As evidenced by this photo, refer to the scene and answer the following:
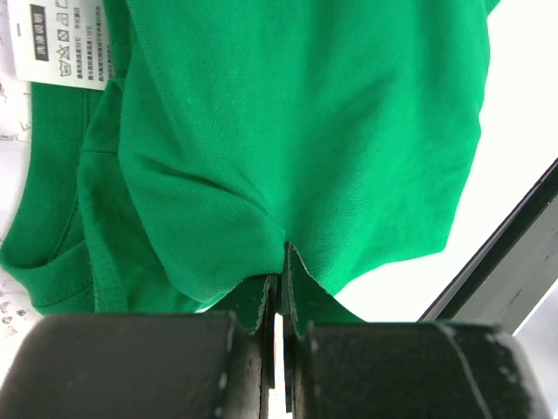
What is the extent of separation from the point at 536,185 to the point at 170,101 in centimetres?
33.1

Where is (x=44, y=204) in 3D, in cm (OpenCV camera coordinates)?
(-9.1, -0.2, 12.8)

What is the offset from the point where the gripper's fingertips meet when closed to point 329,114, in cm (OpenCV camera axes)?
(2.1, -6.1, 0.0)

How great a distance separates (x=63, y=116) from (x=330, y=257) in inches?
4.71

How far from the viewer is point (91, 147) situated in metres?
0.126

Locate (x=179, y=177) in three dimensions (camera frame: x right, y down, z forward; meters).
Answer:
(-0.035, -0.011, 0.115)

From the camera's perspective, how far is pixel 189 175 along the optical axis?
0.378 feet

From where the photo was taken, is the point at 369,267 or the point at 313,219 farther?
the point at 369,267

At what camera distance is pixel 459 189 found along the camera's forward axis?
8.04 inches

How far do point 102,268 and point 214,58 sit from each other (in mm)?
86

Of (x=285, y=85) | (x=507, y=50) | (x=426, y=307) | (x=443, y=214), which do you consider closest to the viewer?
(x=285, y=85)

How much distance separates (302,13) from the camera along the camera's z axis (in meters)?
0.130

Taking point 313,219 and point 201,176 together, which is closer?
point 201,176

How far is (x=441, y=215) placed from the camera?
0.207 metres

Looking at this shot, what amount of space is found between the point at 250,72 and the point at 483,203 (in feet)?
0.781

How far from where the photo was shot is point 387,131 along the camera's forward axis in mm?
157

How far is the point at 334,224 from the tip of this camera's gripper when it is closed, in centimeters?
2.7

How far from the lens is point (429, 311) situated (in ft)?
0.959

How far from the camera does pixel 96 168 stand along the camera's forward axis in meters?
0.127

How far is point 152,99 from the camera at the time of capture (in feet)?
0.370

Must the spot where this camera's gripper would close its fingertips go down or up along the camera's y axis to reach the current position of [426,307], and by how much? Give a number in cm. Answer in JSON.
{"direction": "down", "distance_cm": 6.4}

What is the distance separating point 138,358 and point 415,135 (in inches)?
6.84

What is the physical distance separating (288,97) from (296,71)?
0.011 metres

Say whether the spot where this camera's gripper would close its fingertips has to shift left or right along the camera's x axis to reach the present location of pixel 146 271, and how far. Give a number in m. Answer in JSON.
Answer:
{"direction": "left", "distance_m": 0.053}

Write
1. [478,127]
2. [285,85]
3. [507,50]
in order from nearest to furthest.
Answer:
[285,85], [478,127], [507,50]

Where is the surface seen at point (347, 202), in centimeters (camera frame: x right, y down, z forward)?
(2.8, -0.3, 15.2)

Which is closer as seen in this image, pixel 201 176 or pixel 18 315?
pixel 201 176
